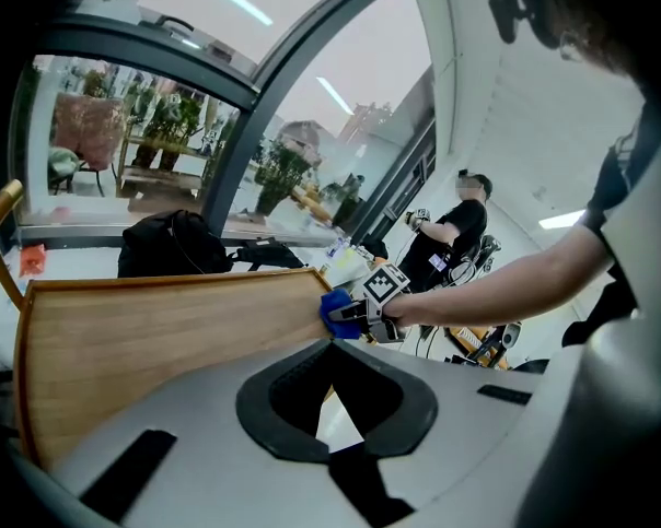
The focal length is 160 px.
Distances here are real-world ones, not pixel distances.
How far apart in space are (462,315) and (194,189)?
3.122ft

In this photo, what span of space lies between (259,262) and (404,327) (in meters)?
0.742

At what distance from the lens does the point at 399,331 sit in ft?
1.059

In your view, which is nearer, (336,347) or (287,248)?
(336,347)

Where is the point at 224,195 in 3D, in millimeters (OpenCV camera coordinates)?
(-417, -272, 556)

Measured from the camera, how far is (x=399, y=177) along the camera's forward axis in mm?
1725

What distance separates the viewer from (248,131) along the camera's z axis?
449mm

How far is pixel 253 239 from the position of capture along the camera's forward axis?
2.836ft

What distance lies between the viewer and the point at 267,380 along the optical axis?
0.057 meters

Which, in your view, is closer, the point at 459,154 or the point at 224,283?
the point at 224,283

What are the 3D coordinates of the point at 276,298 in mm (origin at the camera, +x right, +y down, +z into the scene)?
(-121, 79, 356)

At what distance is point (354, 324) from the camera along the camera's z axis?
1.210ft

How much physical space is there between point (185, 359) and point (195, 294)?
114 mm

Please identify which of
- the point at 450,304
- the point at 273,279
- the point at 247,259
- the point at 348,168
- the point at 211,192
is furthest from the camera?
the point at 348,168

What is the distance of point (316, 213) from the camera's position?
52.65 inches

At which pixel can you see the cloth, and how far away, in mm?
(334, 300), 396 mm

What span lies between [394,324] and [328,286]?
0.228 meters

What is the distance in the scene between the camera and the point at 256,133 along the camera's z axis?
0.472 metres
